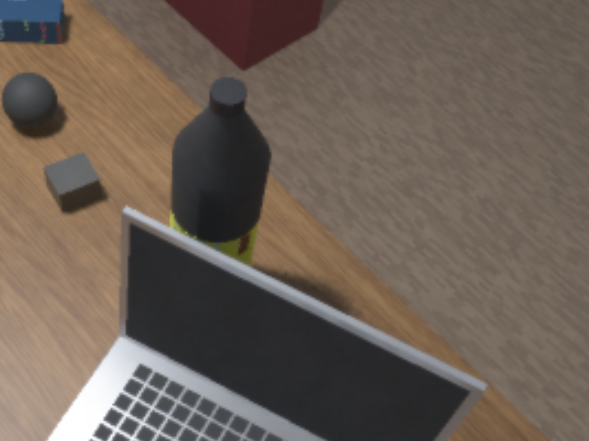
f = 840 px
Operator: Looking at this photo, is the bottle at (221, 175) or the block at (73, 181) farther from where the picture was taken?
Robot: The farther one is the block.
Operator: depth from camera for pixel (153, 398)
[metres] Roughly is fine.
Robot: It's roughly 0.84 m from the lens.
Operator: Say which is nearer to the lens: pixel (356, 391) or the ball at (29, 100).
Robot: That's pixel (356, 391).
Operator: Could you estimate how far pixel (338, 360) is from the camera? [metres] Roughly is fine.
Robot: 0.73 m from the camera.
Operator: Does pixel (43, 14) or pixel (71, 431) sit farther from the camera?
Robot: That would be pixel (43, 14).
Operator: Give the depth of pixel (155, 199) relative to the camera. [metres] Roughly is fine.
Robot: I'd estimate 1.00 m.
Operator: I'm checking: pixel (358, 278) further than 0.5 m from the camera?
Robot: Yes.
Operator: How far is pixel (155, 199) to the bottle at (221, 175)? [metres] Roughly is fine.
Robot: 0.30 m
